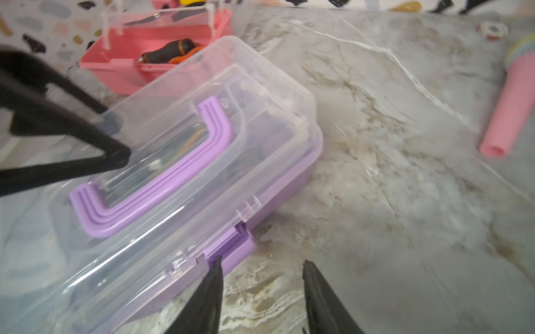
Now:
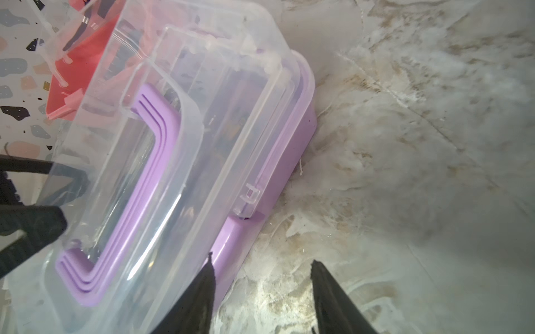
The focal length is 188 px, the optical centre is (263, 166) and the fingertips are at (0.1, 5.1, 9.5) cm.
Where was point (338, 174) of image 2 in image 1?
[314, 205]
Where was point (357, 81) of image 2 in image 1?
[344, 147]
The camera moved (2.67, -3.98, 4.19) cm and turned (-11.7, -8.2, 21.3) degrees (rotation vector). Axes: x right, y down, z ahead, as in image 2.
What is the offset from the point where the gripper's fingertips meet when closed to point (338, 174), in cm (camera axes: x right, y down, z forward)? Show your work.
Same point in image 1: (314, 205)
Lens distortion: small, but non-square pixels can throw off triangulation
Depth by eye ≈ 17.9 cm
Right of the camera = (x − centre x) × depth ÷ focal length = (338 − 263) × 17.9 ÷ 188 = 7.1 cm
Down from the camera = (y − centre y) × depth ÷ focal length = (174 − 166) × 17.9 ÷ 188 = 0.8 cm
Offset = (right, down, depth) − fingertips = (7.1, 0.8, 17.9) − (0.1, 5.1, 9.5) = (7.0, -4.3, 8.4) cm
Would closing now pinch that exact spot? no
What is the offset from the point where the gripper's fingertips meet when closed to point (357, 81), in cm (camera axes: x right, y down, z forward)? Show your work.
Same point in image 1: (344, 147)
Lens distortion: small, but non-square pixels can throw off triangulation
Depth by eye ≈ 18.5 cm
Right of the camera ≈ 9.3 cm
Down from the camera ≈ -7.8 cm
Offset = (right, down, depth) − fingertips = (9.3, -7.8, 18.5) − (0.1, 5.1, 9.5) = (9.2, -12.9, 9.0) cm
Would closing now pinch that exact spot? no
